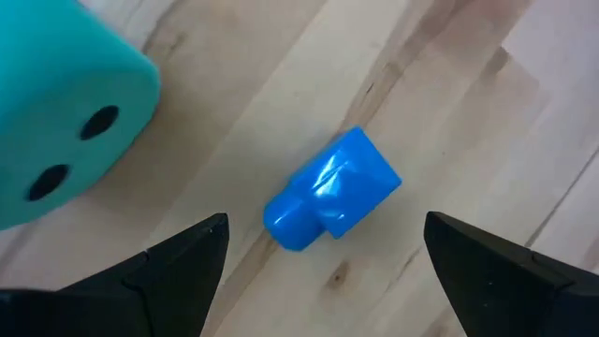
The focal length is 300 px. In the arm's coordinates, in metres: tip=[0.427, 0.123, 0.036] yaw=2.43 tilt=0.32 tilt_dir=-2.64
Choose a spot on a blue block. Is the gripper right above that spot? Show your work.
Blue block: pixel (333, 202)
Going straight down, the gripper lands at: (321, 215)
Gap right in the picture ≈ 0.005 m
Gap up in the picture ≈ 0.005 m
Picture right, in the arm's axes = (cos(yaw), sin(yaw)) = (cos(2.43), sin(2.43)) = (-0.757, 0.653)
Picture up, in the arm's axes = (-sin(yaw), cos(yaw)) = (-0.653, -0.757)
Move = gap right × picture right + gap up × picture up = 0.005 × (-0.757, 0.653) + 0.005 × (-0.653, -0.757) = (-0.007, -0.001) m
Target = tip + move = (0.427, 0.123) + (-0.007, -0.001) = (0.420, 0.122) m
Distance to move = √((-0.007)² + (-0.001)²) = 0.007 m
Lined up (within 0.02 m)? 0.007 < 0.02, so yes
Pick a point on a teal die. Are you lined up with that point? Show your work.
Teal die: pixel (56, 103)
Going straight down, the gripper lands at: (321, 215)
Gap right in the picture ≈ -0.081 m
Gap up in the picture ≈ 0.040 m
Picture right, in the arm's axes = (cos(yaw), sin(yaw)) = (cos(2.43), sin(2.43)) = (-0.757, 0.653)
Picture up, in the arm's axes = (-sin(yaw), cos(yaw)) = (-0.653, -0.757)
Move = gap right × picture right + gap up × picture up = -0.081 × (-0.757, 0.653) + 0.040 × (-0.653, -0.757) = (0.035, -0.083) m
Target = tip + move = (0.427, 0.123) + (0.035, -0.083) = (0.462, 0.040) m
Distance to move = √(0.035² + (-0.083)²) = 0.090 m
Lined up (within 0.02 m)? 0.090 ≥ 0.02, so no
